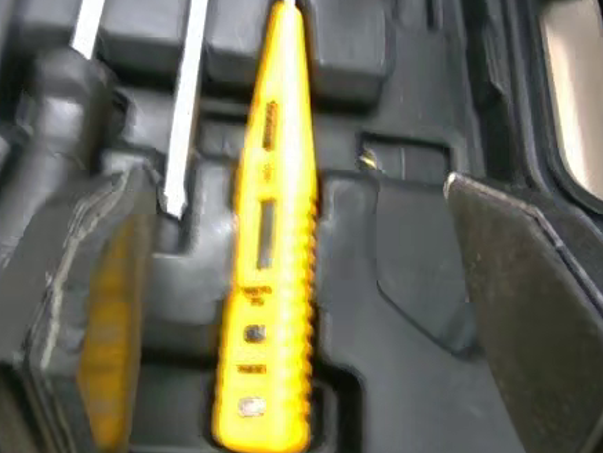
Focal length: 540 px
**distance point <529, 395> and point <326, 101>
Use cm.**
9.0

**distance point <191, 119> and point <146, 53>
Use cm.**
2.2

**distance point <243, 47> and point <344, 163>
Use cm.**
3.9

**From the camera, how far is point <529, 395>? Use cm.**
7.8

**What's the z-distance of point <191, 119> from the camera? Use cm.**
12.7

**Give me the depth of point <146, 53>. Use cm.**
13.2

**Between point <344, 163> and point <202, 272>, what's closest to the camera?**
point <202, 272>

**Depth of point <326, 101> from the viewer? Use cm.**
14.3

